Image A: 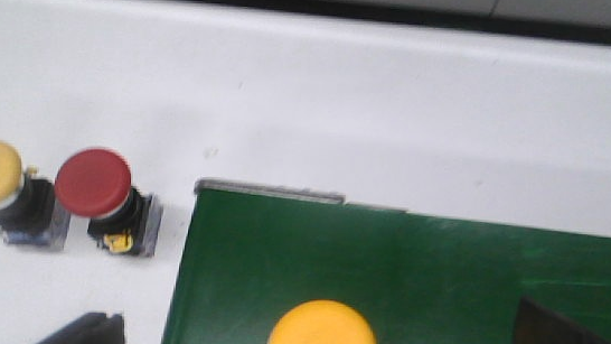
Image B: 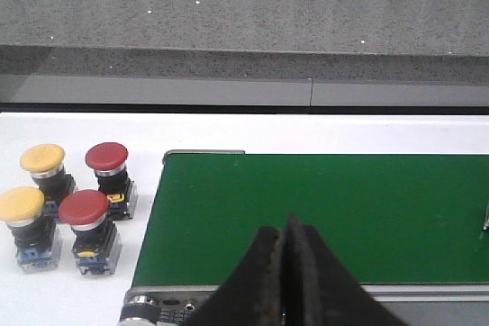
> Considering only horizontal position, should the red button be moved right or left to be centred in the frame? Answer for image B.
Right
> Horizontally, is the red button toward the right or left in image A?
Left
